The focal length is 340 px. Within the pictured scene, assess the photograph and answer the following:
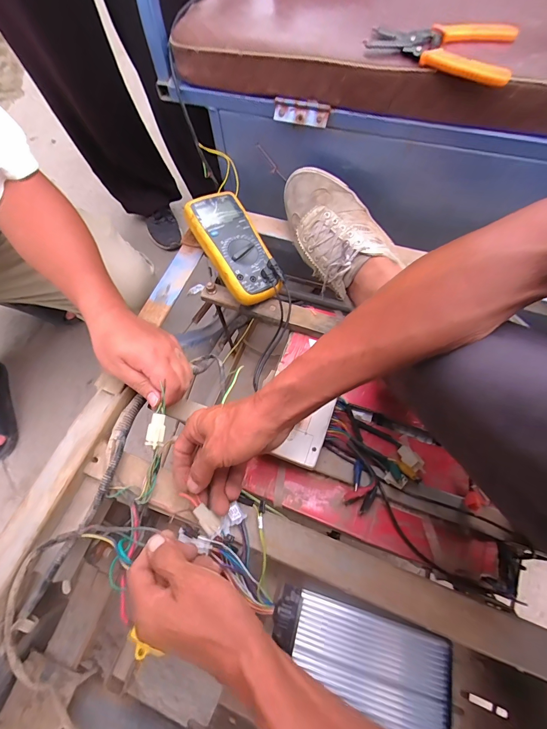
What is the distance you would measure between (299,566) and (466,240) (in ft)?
1.116

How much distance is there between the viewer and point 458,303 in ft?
0.789

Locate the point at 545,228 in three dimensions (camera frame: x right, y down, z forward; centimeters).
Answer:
(18.0, -9.0, 22.3)

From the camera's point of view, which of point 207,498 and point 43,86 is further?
point 43,86

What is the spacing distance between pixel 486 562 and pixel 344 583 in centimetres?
15.4

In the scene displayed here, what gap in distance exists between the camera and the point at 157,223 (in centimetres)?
103.8

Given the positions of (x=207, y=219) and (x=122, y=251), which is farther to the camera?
(x=122, y=251)

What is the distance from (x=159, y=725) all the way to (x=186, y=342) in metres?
0.550

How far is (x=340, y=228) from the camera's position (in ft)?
1.471

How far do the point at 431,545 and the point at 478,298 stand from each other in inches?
11.39

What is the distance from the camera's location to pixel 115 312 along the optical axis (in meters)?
0.400

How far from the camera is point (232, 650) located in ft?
0.852

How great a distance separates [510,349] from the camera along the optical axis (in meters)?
0.241

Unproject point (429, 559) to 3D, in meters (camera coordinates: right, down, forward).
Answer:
(0.173, 0.216, 0.372)

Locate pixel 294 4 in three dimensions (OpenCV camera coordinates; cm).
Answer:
(2.8, -48.1, 44.9)

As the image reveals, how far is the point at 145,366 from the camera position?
0.380 meters

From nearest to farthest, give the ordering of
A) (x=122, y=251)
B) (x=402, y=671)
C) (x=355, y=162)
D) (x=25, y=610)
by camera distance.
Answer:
(x=402, y=671) < (x=25, y=610) < (x=355, y=162) < (x=122, y=251)

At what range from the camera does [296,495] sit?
0.410m

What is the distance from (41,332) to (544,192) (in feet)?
3.750

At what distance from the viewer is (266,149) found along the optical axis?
1.634 feet

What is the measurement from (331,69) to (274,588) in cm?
61.4

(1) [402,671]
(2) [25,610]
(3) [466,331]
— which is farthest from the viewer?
(2) [25,610]

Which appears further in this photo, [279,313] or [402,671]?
[279,313]
